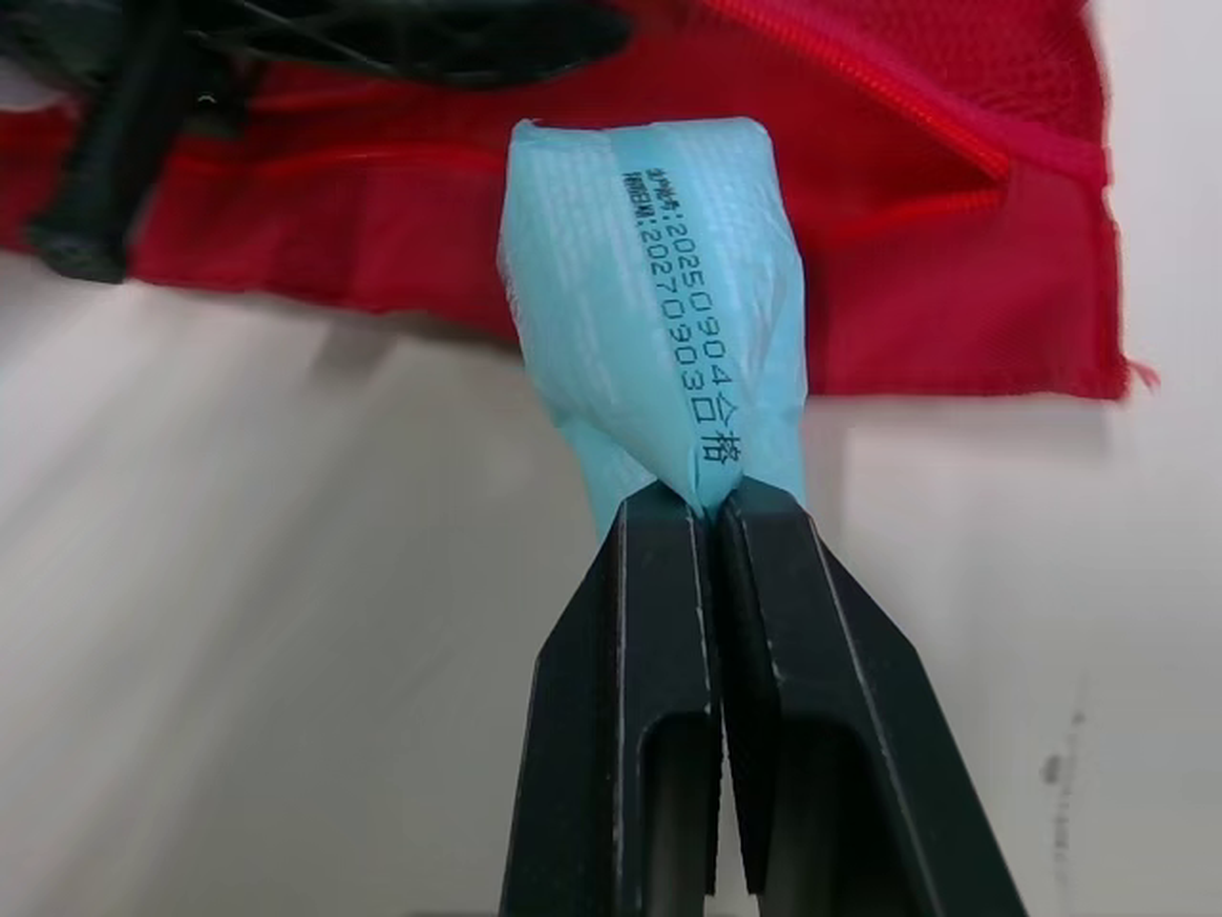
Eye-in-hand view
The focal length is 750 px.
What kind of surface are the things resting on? They are on a plain, whitish surface with a few dark marks.
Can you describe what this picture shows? A black two-jawed gripper holds a light blue printed packet in front of a red fabric item with a zipper, with another black object at the upper left.
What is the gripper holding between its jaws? A light blue plastic packet with dark printing is held between the black jaws.
How broad is the light blue plastic packet @ column 648, row 287 (cm)? 4.3 cm
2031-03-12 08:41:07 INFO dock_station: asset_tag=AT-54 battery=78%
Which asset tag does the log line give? AT-54
